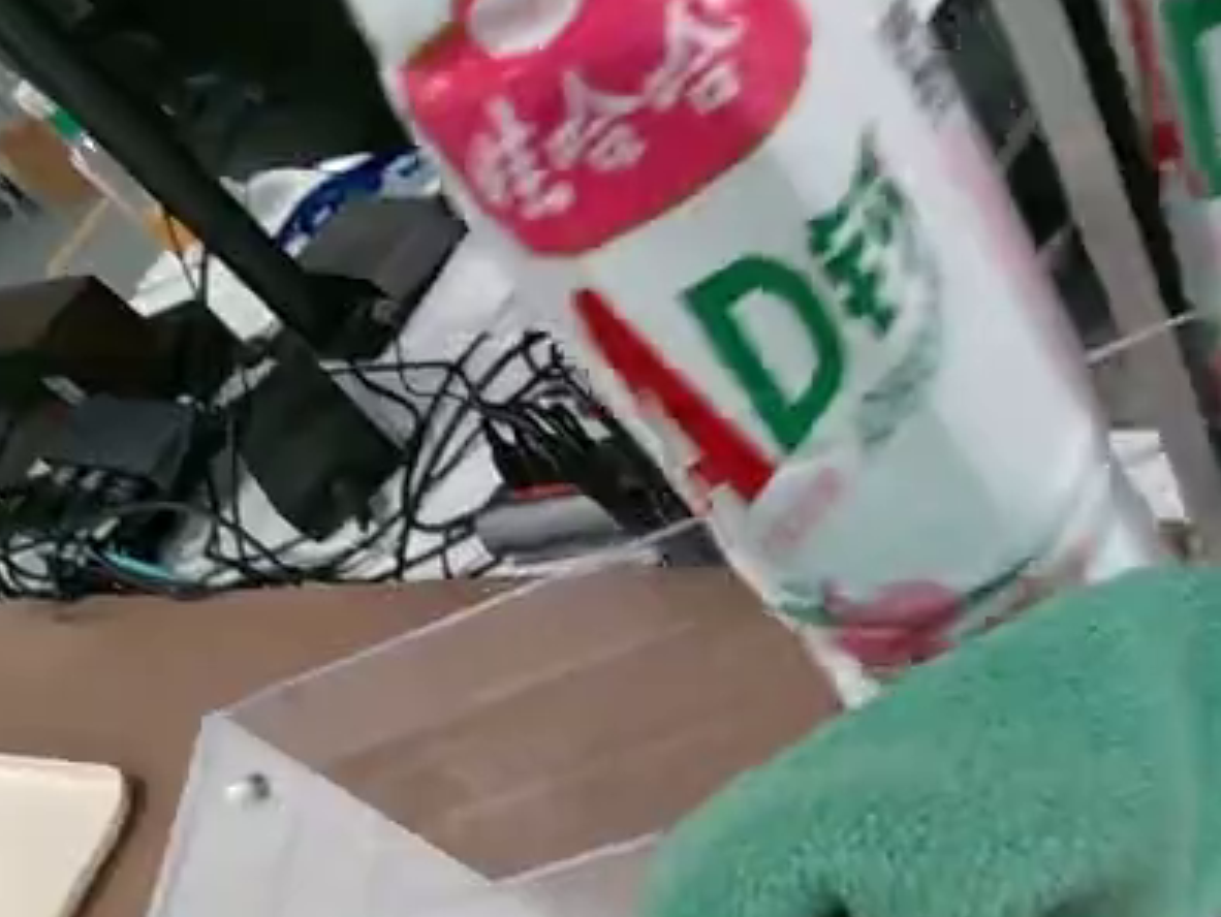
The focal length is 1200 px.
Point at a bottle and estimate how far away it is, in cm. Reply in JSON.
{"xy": [661, 72], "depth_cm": 11.8}
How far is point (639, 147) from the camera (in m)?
0.12
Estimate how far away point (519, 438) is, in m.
0.63
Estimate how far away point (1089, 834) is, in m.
0.13
